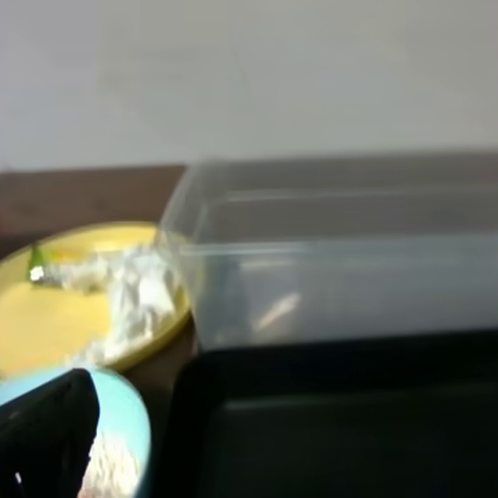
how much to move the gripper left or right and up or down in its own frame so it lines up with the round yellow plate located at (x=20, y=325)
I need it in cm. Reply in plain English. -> Move 22.6 cm left and 12.6 cm down.
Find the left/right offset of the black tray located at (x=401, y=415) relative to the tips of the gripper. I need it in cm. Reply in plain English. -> Maybe 5.2 cm right.
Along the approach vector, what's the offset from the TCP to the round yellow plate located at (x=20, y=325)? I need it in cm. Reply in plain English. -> About 21.2 cm.
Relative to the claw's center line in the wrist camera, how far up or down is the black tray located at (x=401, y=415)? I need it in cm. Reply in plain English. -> 12.9 cm down.
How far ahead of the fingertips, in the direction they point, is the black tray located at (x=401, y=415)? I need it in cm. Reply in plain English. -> Approximately 12.8 cm.
